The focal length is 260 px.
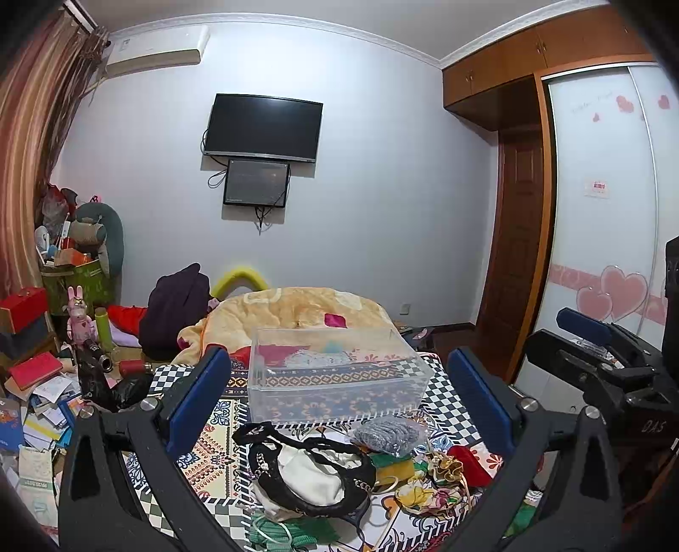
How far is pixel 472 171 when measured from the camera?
2.036 m

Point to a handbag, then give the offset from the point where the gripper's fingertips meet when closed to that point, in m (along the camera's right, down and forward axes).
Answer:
(305,471), offset (-0.031, 0.142, 0.053)

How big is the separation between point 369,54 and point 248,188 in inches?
57.75

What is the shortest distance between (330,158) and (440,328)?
1.769 metres

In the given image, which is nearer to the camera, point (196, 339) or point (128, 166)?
point (196, 339)

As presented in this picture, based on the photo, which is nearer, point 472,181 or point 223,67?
point 223,67

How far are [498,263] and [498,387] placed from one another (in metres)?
2.459

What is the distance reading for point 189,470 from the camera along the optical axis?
0.197 m

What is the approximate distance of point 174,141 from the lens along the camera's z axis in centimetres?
129.6

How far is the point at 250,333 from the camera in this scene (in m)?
0.832

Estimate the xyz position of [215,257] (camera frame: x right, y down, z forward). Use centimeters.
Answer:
(-81.5, -10.9, 157.3)

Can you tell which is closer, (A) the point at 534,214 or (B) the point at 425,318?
(A) the point at 534,214

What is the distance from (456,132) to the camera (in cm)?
190.5

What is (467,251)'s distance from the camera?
2.196 m

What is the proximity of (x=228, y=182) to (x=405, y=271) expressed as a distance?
145.3 cm

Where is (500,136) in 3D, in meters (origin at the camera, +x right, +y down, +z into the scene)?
(1.568, -1.354, 1.943)

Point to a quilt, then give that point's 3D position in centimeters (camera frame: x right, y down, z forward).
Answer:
(298, 312), at (-15.5, 14.1, 94.5)

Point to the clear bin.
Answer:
(335, 374)

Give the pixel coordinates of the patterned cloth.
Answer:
(445, 381)

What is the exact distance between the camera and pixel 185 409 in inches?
2.59

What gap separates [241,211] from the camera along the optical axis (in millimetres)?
1561
